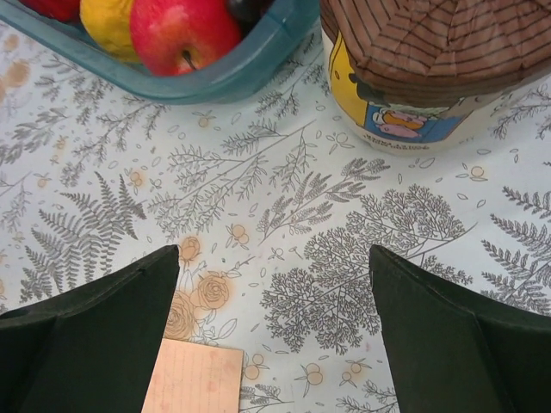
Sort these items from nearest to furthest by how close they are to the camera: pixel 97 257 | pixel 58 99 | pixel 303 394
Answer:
pixel 303 394 < pixel 97 257 < pixel 58 99

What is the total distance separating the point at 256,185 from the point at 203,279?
8.6cm

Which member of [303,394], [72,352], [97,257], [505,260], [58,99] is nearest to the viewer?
[72,352]

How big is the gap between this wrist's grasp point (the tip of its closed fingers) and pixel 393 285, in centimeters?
5.3

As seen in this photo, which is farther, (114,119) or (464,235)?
(114,119)

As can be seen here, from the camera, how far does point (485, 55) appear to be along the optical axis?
124 mm

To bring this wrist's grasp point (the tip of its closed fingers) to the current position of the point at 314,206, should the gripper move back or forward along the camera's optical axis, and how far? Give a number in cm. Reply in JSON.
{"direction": "forward", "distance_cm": 10.3}

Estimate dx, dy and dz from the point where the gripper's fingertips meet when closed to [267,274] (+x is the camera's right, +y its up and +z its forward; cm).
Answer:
(-0.5, -2.9, 10.8)

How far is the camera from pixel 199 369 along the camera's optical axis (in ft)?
0.863

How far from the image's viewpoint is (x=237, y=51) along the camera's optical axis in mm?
187

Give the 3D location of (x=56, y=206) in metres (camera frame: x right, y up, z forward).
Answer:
(-0.208, 0.004, 0.317)

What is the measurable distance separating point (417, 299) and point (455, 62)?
89 millimetres

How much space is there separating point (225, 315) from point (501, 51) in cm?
23.3

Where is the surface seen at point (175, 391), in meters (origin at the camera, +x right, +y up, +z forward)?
(-0.080, -0.145, 0.267)

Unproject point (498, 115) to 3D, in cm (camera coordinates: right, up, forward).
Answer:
(11.9, 5.1, 17.9)

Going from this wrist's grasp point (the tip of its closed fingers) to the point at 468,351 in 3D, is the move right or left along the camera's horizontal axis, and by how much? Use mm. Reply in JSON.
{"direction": "right", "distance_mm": 43}

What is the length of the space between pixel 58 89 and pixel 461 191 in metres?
0.371

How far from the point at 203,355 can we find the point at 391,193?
7.41 inches

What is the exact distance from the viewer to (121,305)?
9.5cm

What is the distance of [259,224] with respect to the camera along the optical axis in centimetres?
26.2

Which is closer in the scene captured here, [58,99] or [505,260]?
[505,260]

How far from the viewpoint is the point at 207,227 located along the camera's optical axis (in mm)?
274

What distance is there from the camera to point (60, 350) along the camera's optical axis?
6.8 cm

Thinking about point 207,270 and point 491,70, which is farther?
point 207,270

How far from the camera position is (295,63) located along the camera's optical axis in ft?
0.876

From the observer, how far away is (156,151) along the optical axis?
294mm

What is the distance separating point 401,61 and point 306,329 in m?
0.187
